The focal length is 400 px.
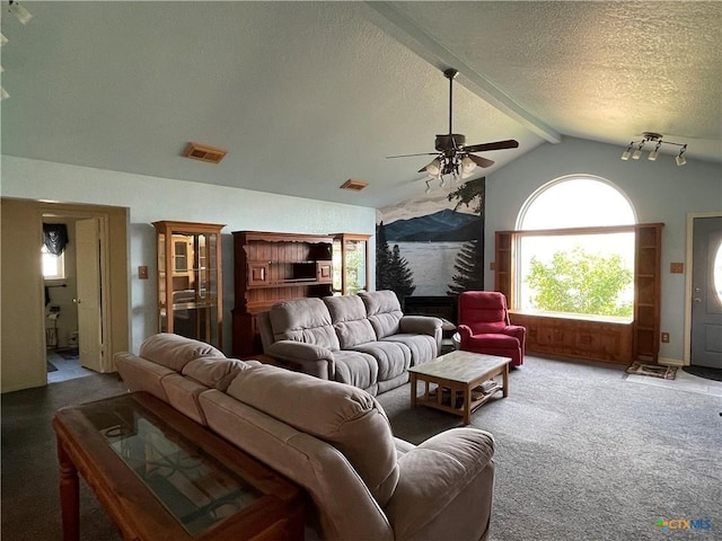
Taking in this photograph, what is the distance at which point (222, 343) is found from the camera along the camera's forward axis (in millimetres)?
5125

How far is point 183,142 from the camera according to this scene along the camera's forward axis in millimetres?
4117

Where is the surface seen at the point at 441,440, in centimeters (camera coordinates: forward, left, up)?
(187, -38, -79)

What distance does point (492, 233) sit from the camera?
22.7 feet

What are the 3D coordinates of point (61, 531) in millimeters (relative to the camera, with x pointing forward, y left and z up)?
(2156, 1604, -1399)

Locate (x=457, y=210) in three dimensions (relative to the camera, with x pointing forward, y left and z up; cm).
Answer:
(725, -174, 109)

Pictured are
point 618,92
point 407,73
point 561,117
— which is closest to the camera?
point 618,92

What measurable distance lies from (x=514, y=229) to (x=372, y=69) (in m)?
4.02

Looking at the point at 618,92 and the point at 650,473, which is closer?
the point at 650,473

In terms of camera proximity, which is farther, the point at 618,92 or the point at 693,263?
the point at 693,263

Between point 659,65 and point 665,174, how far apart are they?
11.9 ft

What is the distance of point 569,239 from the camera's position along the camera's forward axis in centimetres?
634

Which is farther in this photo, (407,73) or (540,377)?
(540,377)

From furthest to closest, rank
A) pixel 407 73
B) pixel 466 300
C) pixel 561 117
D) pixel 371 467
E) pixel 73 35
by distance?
pixel 466 300, pixel 561 117, pixel 407 73, pixel 73 35, pixel 371 467

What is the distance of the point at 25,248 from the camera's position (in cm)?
446

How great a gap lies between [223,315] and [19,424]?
2.28m

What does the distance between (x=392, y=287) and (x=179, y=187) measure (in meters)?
4.23

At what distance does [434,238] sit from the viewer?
7445 millimetres

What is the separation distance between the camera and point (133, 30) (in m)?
2.71

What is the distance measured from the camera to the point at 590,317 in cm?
590

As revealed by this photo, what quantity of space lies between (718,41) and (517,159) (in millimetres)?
4741

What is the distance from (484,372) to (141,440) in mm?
2882

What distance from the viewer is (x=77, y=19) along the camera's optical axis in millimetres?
2531
